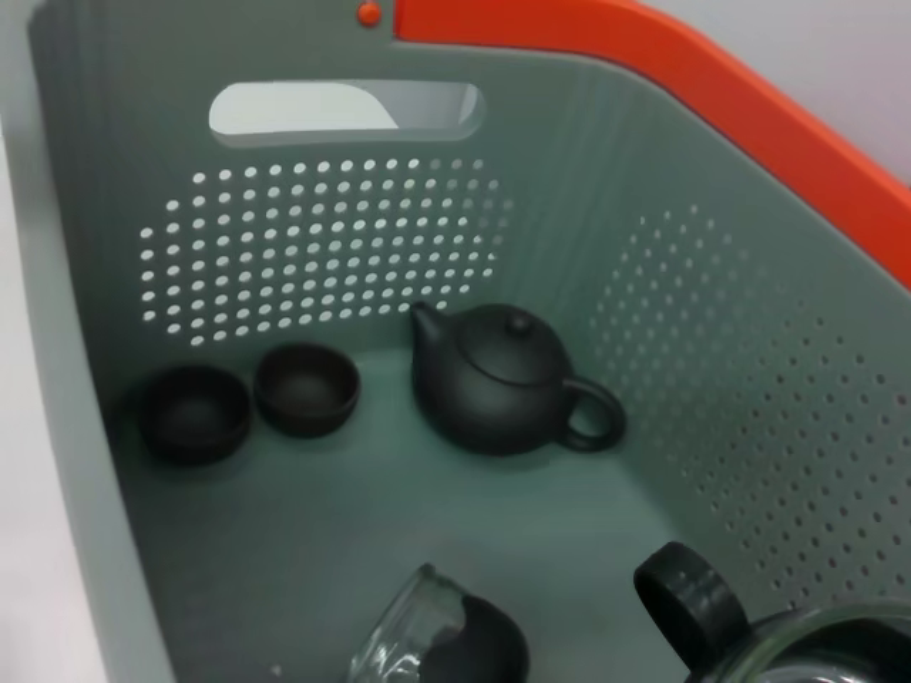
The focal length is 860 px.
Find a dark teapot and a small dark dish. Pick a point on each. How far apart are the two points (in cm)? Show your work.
Dark teapot: at (498, 390), depth ≈ 38.8 cm
Small dark dish: at (308, 383), depth ≈ 39.9 cm
Difference in the image plane ≈ 8.8 cm
Depth difference = 39.9 - 38.8 = 1.1 cm
Total distance = sqrt(difference in the image plane^2 + depth difference^2) = sqrt(8.8^2 + 1.1^2) = 8.9 cm
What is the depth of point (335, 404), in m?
0.395
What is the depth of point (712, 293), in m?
0.358
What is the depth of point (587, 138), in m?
0.382
